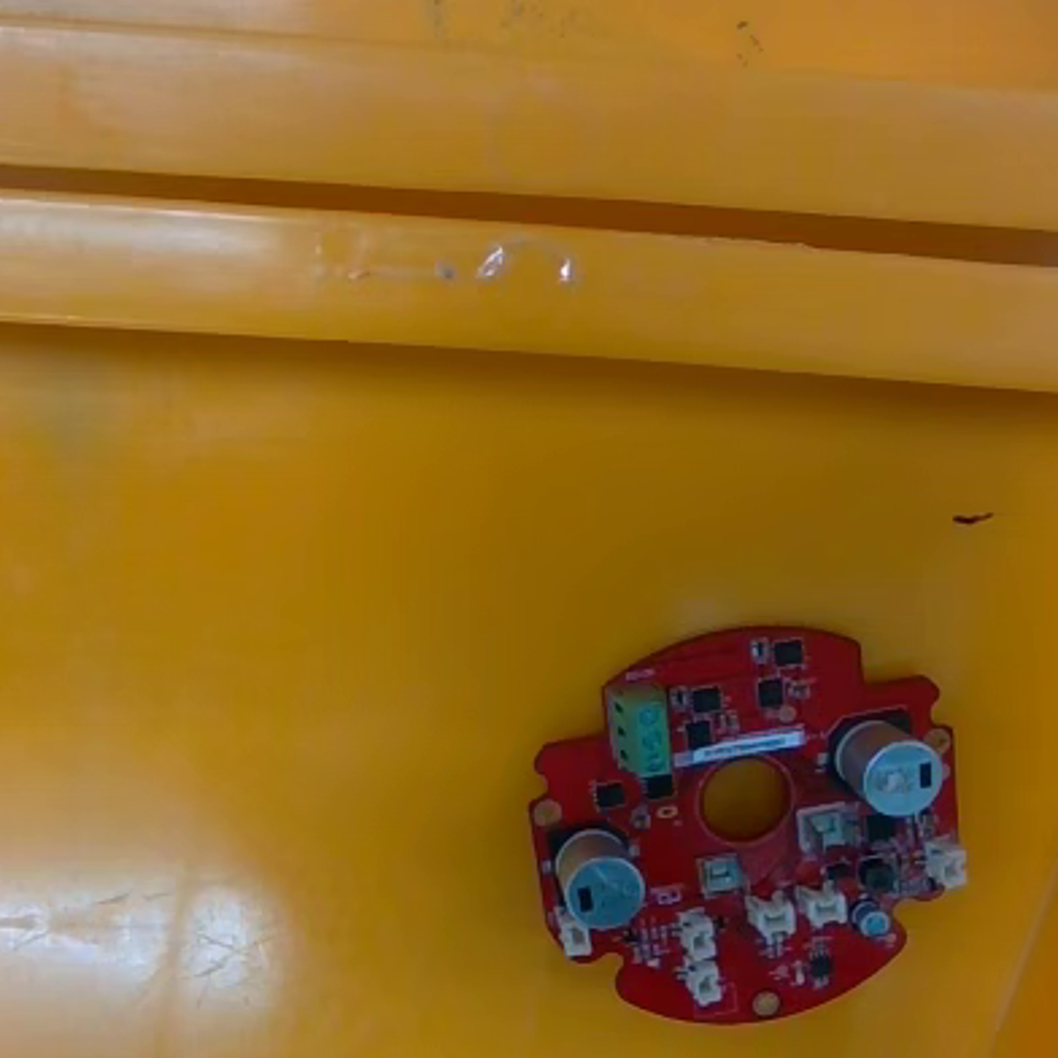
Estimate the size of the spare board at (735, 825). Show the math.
Actual size ~ 9.0 cm
Endpoints: (537, 844), (953, 805)
Size in the image = sqrt((953 - 537)**2 + (844 - 805)**2) = 418 px
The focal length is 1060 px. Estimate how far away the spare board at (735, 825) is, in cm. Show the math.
Distance = focal length * actual size / size in the image = 1060 * 9.0 / 418 = 22.8 cm
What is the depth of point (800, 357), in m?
0.135
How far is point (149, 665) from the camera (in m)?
0.218
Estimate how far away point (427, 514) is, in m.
0.208
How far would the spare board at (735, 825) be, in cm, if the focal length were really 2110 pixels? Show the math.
Distance = focal length * actual size / size in the image = 2110 * 9.0 / 418 = 45.4 cm
